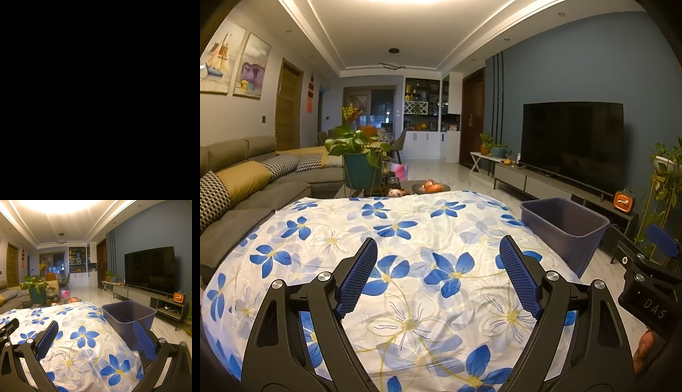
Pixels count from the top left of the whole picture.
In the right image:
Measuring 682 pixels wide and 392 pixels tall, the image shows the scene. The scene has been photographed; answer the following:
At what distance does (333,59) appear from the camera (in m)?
2.673

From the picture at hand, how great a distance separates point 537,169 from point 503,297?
212.4 cm

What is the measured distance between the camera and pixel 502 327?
0.184 meters

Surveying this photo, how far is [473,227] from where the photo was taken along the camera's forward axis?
386mm

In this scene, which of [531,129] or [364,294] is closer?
[364,294]

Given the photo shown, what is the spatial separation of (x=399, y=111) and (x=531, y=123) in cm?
364.1

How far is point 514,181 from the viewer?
209.6 centimetres

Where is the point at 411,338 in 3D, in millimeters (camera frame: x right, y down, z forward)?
(-35, 176, 167)

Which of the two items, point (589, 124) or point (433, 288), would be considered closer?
point (433, 288)

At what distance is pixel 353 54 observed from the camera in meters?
2.746

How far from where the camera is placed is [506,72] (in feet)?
7.938

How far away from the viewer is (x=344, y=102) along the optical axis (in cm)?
406.2

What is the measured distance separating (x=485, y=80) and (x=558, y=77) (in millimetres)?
1821

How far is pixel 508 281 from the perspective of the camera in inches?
9.79

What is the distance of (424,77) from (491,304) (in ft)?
17.102

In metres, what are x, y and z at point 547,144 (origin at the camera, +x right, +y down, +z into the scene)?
(1.213, -0.537, 1.776)

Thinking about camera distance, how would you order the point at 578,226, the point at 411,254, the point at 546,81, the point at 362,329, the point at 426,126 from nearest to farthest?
1. the point at 362,329
2. the point at 411,254
3. the point at 578,226
4. the point at 546,81
5. the point at 426,126
